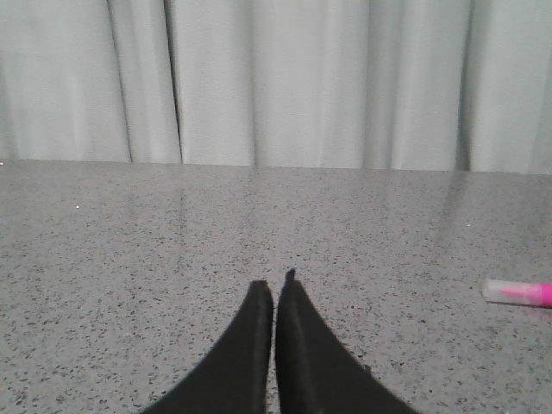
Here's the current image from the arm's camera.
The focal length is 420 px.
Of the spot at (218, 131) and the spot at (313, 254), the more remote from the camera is the spot at (218, 131).
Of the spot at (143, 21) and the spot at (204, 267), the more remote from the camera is the spot at (143, 21).
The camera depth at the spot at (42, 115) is 62 cm.
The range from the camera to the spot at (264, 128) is 64 cm.
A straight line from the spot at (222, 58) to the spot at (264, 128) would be 12 cm long.
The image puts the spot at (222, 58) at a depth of 57 cm.
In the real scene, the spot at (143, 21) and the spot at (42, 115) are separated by 21 cm, point to point.
